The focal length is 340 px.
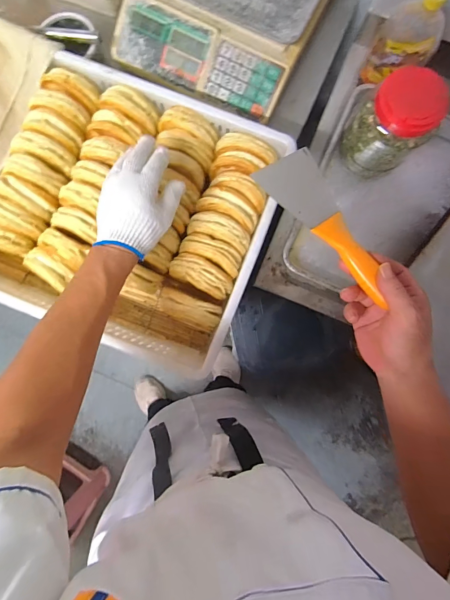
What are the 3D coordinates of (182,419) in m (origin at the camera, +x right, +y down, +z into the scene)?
(-0.103, 0.283, 0.864)

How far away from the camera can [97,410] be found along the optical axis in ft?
4.809

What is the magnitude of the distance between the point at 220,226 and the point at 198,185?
0.309ft

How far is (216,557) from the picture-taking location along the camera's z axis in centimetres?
30.4

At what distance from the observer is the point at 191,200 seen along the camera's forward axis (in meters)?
0.565

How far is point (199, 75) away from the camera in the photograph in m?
0.602

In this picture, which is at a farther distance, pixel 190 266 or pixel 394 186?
pixel 394 186

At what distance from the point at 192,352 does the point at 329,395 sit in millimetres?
1018

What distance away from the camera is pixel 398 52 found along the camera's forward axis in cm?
57.7

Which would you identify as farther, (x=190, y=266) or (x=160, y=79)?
(x=160, y=79)

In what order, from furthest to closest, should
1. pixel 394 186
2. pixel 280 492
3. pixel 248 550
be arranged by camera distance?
1. pixel 394 186
2. pixel 280 492
3. pixel 248 550

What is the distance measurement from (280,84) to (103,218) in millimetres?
406

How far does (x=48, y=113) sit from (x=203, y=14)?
32.2 centimetres

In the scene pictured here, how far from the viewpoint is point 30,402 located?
0.323m

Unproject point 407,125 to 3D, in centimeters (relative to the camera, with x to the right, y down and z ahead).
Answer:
(29.4, -28.3, 52.6)

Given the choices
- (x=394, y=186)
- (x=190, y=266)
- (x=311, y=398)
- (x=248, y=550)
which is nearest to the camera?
(x=248, y=550)

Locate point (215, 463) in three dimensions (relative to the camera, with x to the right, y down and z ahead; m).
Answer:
(-0.013, 0.217, 0.489)

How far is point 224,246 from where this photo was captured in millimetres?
549

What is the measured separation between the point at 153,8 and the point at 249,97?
0.234 meters

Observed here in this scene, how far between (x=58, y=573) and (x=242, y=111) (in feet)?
2.197

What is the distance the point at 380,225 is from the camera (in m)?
0.695

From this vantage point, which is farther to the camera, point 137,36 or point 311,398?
point 311,398

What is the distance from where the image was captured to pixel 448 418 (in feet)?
1.276
